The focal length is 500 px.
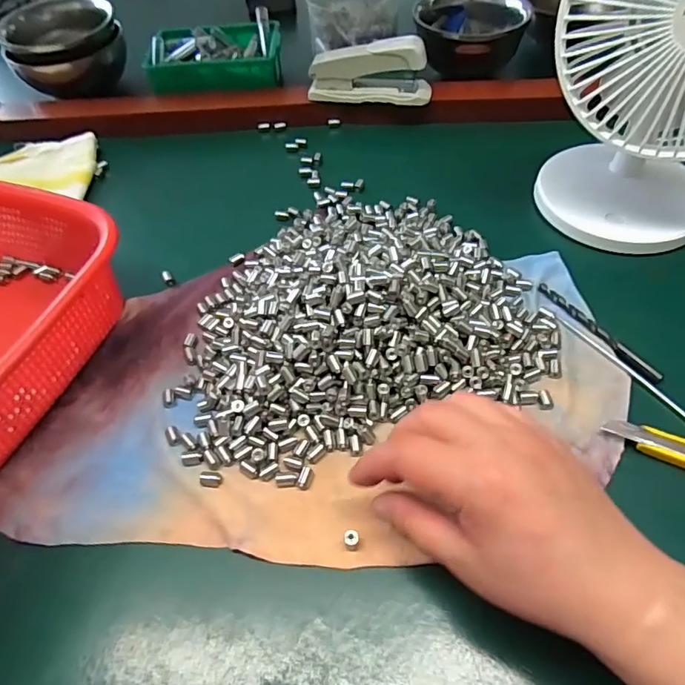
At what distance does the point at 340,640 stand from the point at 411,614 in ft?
0.123

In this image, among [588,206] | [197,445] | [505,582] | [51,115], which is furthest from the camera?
[51,115]

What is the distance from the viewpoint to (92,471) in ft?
1.025

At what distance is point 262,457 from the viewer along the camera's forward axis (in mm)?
306

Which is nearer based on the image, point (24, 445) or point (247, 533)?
point (247, 533)

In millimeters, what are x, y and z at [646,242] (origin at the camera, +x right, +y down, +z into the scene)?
(240, -79, 399)

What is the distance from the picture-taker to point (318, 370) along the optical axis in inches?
12.82

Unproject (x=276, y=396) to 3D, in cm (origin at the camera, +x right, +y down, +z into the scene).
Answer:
(-4.2, 3.4, 32.1)

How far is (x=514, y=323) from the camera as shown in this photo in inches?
13.90

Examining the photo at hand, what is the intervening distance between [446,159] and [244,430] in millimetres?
430

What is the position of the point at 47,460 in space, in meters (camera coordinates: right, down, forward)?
(-0.186, 0.075, 0.319)

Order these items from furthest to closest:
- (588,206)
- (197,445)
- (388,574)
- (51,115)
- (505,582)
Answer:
(51,115)
(588,206)
(197,445)
(388,574)
(505,582)

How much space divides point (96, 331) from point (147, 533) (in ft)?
0.502

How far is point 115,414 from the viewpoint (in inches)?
13.26

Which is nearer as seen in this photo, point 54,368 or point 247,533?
point 247,533

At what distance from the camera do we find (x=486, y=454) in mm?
214

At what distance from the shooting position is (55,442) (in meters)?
0.325

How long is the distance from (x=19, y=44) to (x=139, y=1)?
822mm

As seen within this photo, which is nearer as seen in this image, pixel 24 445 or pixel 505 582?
pixel 505 582

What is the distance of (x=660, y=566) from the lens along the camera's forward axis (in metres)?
0.202

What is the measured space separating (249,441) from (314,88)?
39.9 cm

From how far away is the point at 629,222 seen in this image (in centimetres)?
40.6

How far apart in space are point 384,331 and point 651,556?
17.9cm
